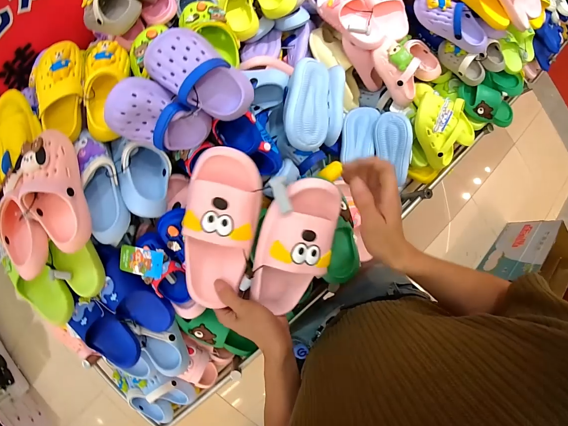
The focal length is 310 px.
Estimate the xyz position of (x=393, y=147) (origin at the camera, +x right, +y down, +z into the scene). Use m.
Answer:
(0.231, -0.142, 0.618)

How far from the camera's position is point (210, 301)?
1.324 ft

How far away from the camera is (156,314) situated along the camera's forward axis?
1.579 ft

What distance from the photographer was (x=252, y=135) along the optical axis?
1.602 ft

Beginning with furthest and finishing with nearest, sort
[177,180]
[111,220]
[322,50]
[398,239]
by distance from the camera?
1. [322,50]
2. [177,180]
3. [111,220]
4. [398,239]

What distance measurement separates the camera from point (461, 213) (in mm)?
1748

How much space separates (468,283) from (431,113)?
1.237ft

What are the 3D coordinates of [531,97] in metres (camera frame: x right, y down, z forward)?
(1.780, -0.872, 1.583)

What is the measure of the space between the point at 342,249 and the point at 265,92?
1.091ft

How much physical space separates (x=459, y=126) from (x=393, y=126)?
0.168 meters

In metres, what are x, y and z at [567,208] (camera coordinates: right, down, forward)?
(2.265, -0.029, 1.677)

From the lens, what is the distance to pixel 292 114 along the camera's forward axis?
50.4cm

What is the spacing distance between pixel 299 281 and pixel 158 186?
273mm

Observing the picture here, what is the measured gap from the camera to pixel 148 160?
1.626 feet

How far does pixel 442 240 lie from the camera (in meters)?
1.681

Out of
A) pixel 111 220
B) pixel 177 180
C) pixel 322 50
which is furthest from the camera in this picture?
pixel 322 50

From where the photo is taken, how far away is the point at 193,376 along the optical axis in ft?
1.802

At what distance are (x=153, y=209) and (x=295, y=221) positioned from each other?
0.767 feet

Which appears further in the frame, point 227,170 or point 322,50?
point 322,50

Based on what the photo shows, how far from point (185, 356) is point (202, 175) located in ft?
1.168

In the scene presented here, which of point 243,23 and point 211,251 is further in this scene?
point 243,23

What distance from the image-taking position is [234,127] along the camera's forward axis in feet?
1.596
